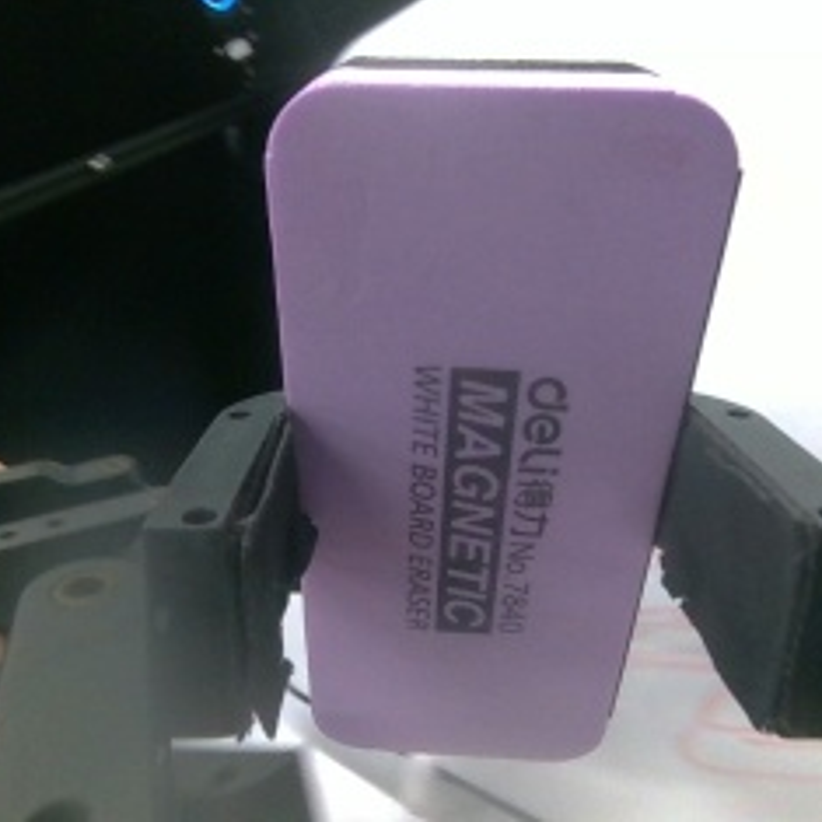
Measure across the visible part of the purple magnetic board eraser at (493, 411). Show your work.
True size ≈ 4.4 cm
Opposite edges: (292, 411), (680, 411)
Apparent size = 680 − 292 = 388 px
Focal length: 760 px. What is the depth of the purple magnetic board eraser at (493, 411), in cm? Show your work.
Distance = focal length × true size ÷ apparent size = 760 × 4.4 ÷ 388 = 8.6 cm
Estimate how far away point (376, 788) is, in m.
0.28
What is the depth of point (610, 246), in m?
0.08
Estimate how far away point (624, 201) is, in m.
0.08
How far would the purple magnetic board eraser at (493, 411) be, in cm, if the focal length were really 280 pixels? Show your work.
Distance = focal length × true size ÷ apparent size = 280 × 4.4 ÷ 388 = 3.2 cm
